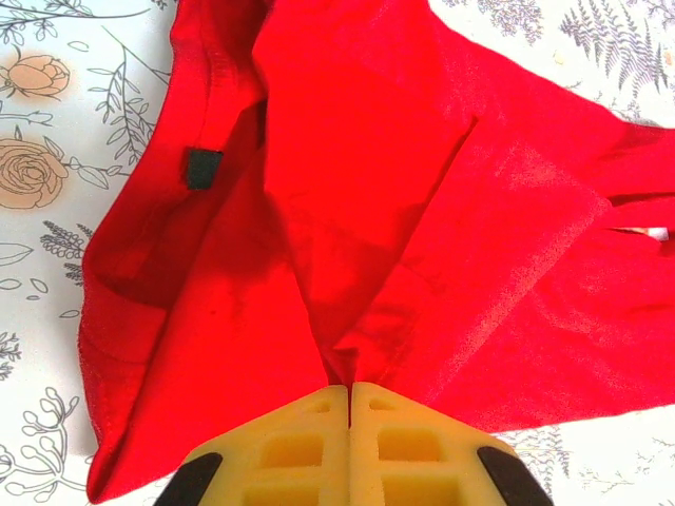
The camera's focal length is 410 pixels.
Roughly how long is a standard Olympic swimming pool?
50 metres
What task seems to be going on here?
Handling or folding a garment
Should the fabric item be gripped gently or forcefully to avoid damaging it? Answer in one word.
Gently
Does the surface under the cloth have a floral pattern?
Yes, it is printed with flowers and leafy stems.
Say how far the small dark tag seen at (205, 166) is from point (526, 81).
About 22.9 cm apart.
